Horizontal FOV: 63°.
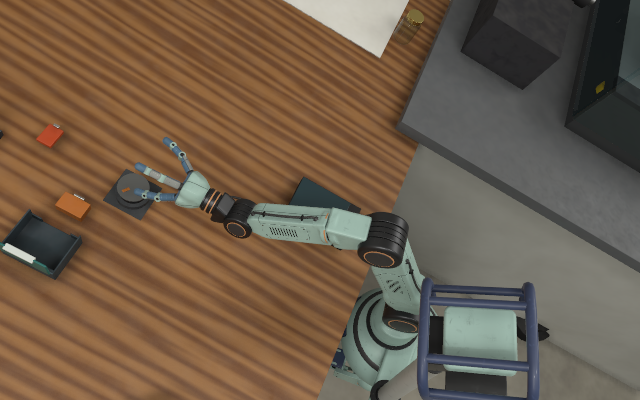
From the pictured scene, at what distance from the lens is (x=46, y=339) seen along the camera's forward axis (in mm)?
1208

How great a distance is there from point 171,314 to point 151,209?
287 mm

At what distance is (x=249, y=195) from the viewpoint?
4.958 ft

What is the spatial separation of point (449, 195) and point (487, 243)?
0.323m

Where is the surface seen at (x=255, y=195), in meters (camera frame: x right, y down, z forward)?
(-0.187, -0.013, 1.517)

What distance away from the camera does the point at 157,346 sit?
1.279 meters

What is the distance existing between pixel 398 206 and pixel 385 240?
110.1 cm

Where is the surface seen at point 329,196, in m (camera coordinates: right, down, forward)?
(0.028, -0.010, 1.539)

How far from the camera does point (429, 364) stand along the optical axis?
0.929 m

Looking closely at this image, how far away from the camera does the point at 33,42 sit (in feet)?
4.845

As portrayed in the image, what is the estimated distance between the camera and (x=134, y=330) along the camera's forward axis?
50.23 inches

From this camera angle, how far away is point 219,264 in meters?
1.406

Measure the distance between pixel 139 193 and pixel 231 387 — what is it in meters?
0.529

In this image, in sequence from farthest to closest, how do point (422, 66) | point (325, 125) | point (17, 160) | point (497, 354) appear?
point (422, 66) > point (325, 125) > point (17, 160) > point (497, 354)

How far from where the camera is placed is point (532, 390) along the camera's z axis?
796mm

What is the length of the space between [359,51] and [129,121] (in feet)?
2.744

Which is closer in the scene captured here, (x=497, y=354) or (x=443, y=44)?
(x=497, y=354)

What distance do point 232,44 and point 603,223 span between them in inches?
55.67

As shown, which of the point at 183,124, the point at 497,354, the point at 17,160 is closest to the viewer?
the point at 497,354

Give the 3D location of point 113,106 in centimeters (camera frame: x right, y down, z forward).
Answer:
(-58.3, -26.4, 148.1)

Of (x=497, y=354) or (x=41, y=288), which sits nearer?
(x=497, y=354)

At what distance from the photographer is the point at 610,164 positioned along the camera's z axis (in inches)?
77.59

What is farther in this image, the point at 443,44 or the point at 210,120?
the point at 443,44
